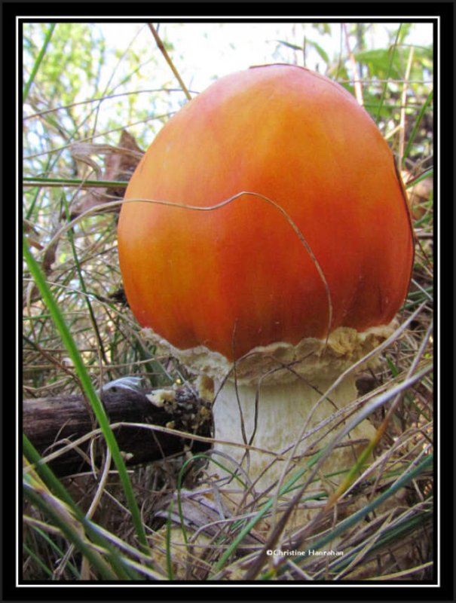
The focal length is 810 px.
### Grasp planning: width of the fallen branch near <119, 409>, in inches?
Approx. 0.8in

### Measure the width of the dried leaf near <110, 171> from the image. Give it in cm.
Approx. 2.4cm

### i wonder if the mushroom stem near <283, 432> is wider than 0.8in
Yes

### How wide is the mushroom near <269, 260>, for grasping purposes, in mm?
Approx. 69mm

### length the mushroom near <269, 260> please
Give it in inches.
Approx. 3.9in

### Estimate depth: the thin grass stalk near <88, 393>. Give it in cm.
Approx. 16.1cm

